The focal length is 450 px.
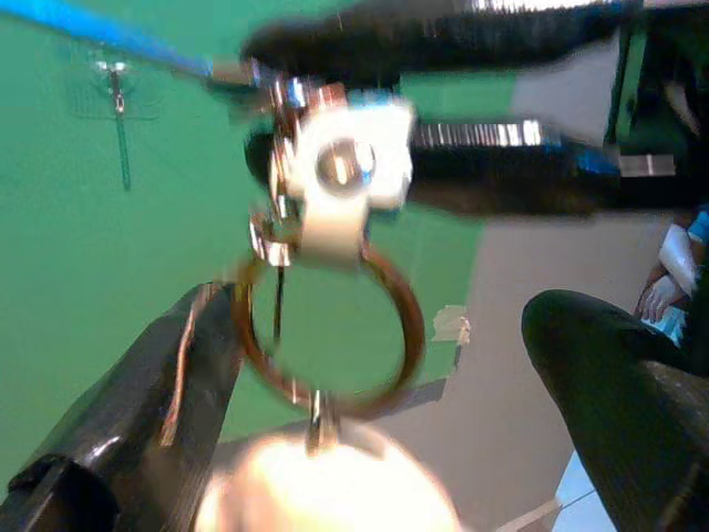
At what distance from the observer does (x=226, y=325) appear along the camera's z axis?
0.282 feet

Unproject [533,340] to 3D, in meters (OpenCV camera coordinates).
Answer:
(0.039, 0.017, 0.101)

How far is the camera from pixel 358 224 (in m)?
0.075

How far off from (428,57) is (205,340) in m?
0.059

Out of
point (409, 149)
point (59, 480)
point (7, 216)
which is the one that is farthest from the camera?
point (7, 216)

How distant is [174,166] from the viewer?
0.287 metres

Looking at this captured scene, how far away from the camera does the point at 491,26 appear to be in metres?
0.071

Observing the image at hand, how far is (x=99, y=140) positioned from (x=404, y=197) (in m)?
0.254

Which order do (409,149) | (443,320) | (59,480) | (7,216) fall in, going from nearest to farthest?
(59,480)
(409,149)
(7,216)
(443,320)

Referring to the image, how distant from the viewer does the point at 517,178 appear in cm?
7.6

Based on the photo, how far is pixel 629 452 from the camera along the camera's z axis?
66 mm

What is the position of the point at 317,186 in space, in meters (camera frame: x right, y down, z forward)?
(-0.007, -0.013, 0.074)

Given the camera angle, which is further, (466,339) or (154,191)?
(466,339)

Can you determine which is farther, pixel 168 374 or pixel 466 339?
pixel 466 339

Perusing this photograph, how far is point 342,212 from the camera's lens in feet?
0.244

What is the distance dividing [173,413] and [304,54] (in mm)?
63

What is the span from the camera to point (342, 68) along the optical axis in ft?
0.257

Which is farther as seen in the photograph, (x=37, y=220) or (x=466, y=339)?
(x=466, y=339)

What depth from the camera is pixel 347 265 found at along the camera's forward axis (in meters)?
0.079

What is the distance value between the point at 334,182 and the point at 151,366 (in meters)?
0.039

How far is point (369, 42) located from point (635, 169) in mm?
53

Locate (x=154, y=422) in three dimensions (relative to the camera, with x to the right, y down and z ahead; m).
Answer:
(-0.028, 0.021, 0.061)
